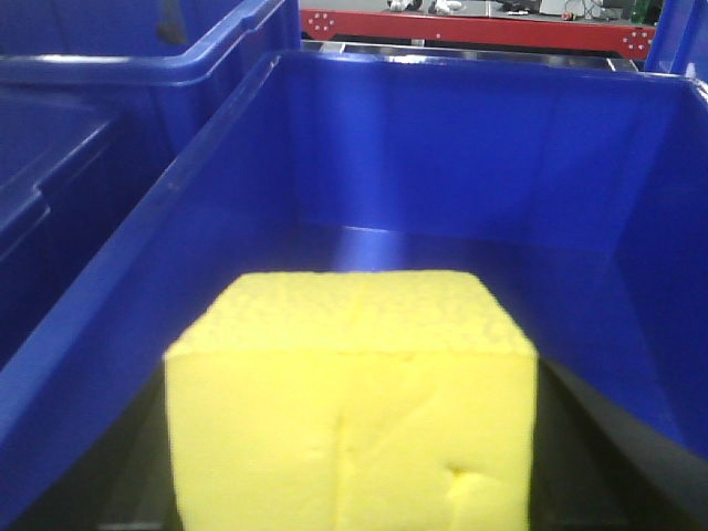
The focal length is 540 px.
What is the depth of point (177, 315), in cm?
29.3
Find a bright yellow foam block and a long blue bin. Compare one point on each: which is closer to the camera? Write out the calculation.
Bright yellow foam block: pixel (340, 401), depth ~ 8.0 cm
Long blue bin: pixel (340, 163), depth ~ 50.2 cm
Comparison: 8.0 < 50.2
Closer: bright yellow foam block
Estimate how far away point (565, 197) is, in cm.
49.2
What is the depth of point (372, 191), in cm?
51.4
